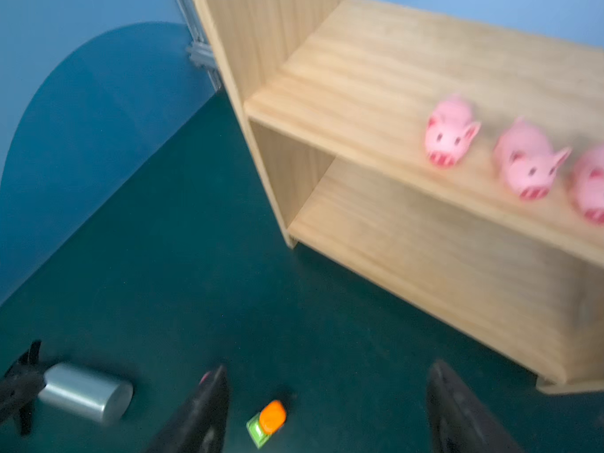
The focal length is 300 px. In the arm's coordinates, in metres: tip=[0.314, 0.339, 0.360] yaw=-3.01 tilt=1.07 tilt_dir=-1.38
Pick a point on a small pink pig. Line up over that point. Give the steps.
Small pink pig: pixel (527, 162)
Going straight down, the gripper lands at: (345, 415)
Offset right in the picture ~ 0.120 m
Offset up in the picture ~ 0.109 m
Picture right, in the arm's axes = (cos(yaw), sin(yaw)) = (cos(-3.01), sin(-3.01)) = (-0.991, -0.131)
Picture up, in the arm's axes = (-sin(yaw), cos(yaw)) = (0.131, -0.991)
Move = offset right * picture right + offset up * picture up = 0.120 * (-0.991, -0.131) + 0.109 * (0.131, -0.991) = (-0.105, -0.124) m
Target = tip + move = (0.314, 0.339) + (-0.105, -0.124) = (0.209, 0.215) m
Distance to move = sqrt((-0.105)**2 + (-0.124)**2) = 0.162 m
Lined up to begin with (within 0.02 m)? 0.162 >= 0.02, so no
